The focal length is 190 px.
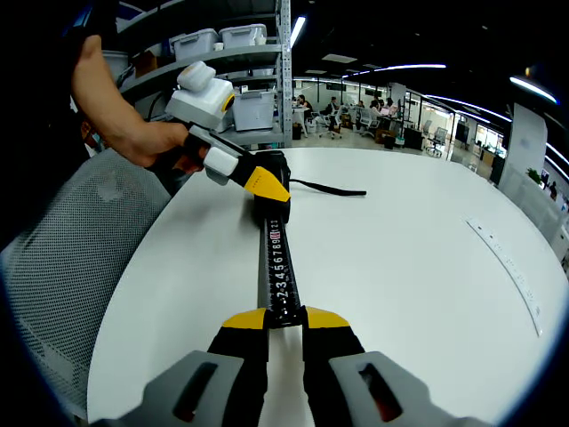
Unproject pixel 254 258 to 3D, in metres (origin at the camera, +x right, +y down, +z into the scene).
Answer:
(-0.036, 0.042, 0.202)

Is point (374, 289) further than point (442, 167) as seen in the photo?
No

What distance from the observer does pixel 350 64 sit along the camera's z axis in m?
3.99

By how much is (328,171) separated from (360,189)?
101 mm

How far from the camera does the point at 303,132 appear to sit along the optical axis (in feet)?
13.47

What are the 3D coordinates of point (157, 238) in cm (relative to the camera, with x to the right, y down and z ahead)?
(-19.1, 2.7, 22.8)

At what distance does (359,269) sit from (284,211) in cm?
10.9

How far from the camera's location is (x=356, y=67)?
409.2cm

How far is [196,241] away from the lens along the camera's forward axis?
224 mm

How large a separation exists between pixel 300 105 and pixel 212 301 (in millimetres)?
4680

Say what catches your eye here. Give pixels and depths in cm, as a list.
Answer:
- extended blade (278, 261): 15.3 cm

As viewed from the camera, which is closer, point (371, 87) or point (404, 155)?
point (404, 155)

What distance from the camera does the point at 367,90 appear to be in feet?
15.16

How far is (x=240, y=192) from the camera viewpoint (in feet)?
1.09

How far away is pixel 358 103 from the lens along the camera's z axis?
15.780 ft

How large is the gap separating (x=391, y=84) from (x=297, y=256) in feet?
21.64

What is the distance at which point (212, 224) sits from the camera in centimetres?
25.5

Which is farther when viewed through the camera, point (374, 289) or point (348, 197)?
point (348, 197)
